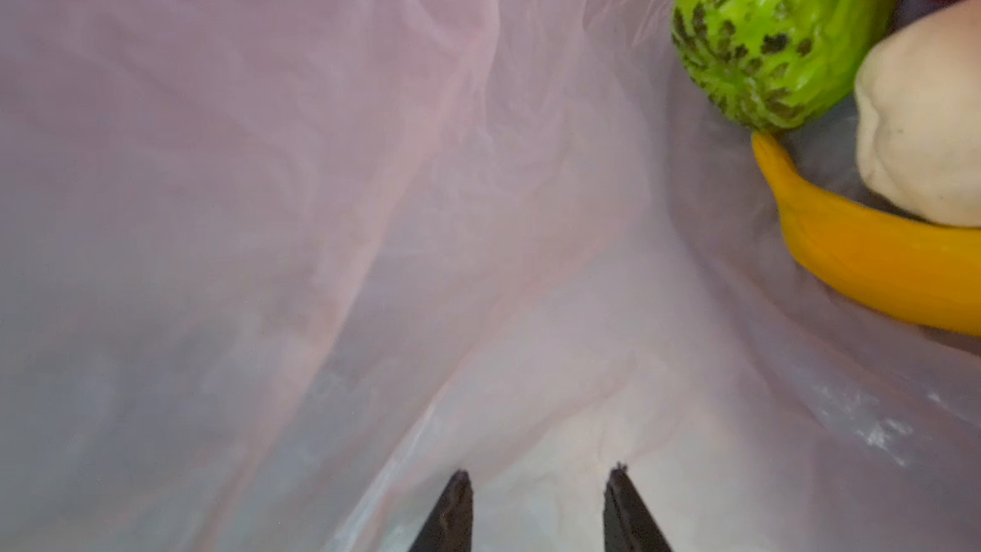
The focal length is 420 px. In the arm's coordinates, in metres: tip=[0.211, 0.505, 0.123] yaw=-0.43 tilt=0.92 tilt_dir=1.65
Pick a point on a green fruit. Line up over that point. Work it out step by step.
Green fruit: at (783, 12)
Where the gripper would land: (661, 450)
Gap right in the picture ≈ 0.068 m
Gap up in the picture ≈ 0.129 m
Picture right, in the arm's axes = (cos(yaw), sin(yaw)) = (cos(-0.43), sin(-0.43)) = (0.909, -0.417)
Picture up, in the arm's axes = (-sin(yaw), cos(yaw)) = (0.417, 0.909)
Move = gap right × picture right + gap up × picture up = 0.068 × (0.909, -0.417) + 0.129 × (0.417, 0.909) = (0.116, 0.089) m
Target = tip + move = (0.211, 0.505) + (0.116, 0.089) = (0.327, 0.594) m
Distance to move = √(0.116² + 0.089²) = 0.146 m
Lined up to begin with (within 0.02 m)? 0.146 ≥ 0.02, so no
